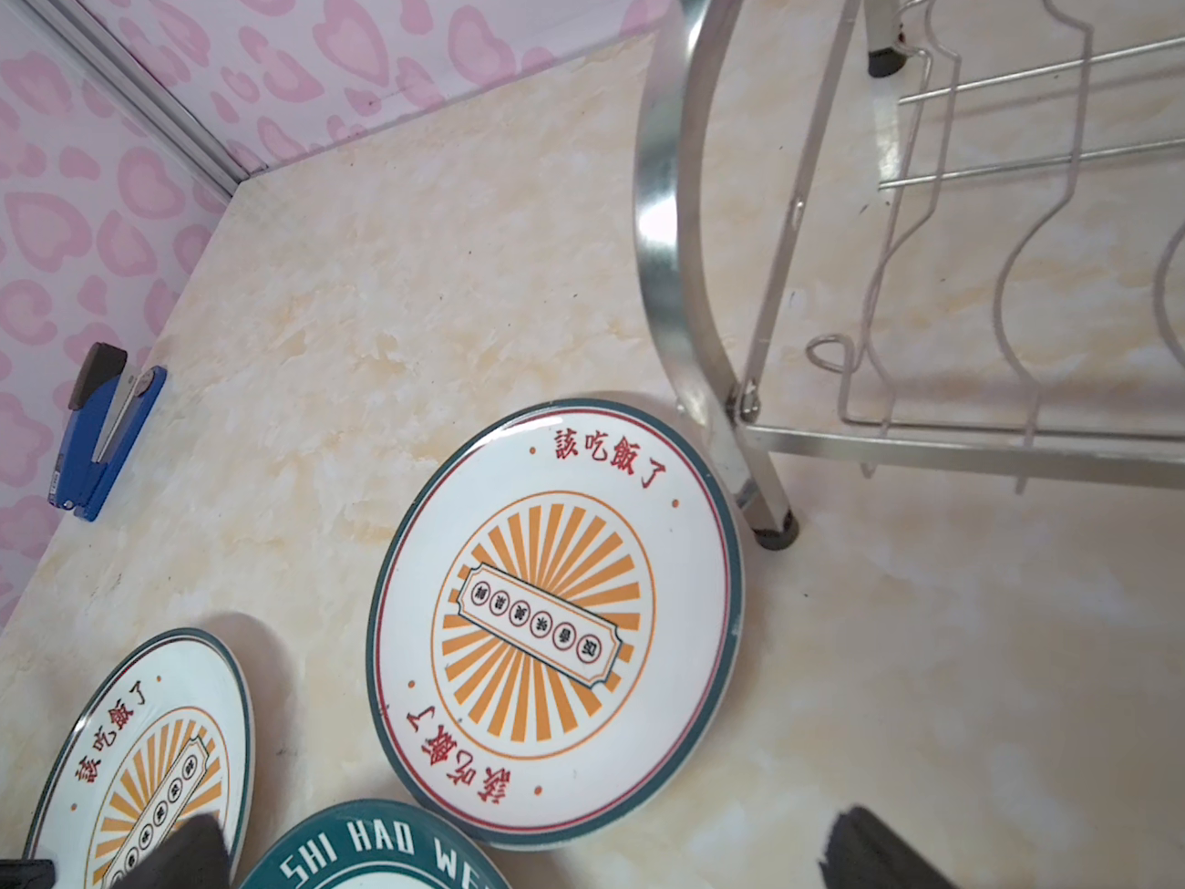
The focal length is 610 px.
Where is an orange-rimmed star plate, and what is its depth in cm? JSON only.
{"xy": [559, 594], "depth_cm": 26.9}
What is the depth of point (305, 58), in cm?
57.1
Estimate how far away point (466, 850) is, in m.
0.225
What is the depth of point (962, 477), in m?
0.210
